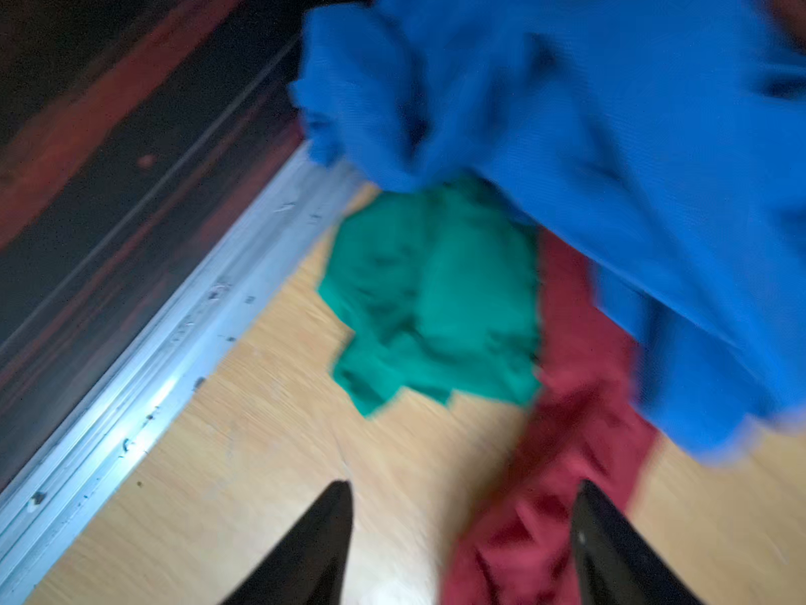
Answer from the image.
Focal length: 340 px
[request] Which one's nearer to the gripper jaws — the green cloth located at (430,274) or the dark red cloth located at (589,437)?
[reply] the green cloth
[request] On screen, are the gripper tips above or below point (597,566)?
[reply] above
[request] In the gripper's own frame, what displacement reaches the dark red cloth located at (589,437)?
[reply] 9.4 centimeters right, 8.3 centimeters down, 9.6 centimeters forward
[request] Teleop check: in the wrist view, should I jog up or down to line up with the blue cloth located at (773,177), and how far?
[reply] 6.4 centimeters up
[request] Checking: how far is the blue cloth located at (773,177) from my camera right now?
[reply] around 17.2 centimeters
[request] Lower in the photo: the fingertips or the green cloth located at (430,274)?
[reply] the fingertips
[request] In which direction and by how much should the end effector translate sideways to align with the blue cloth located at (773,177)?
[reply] 16.8 centimeters right
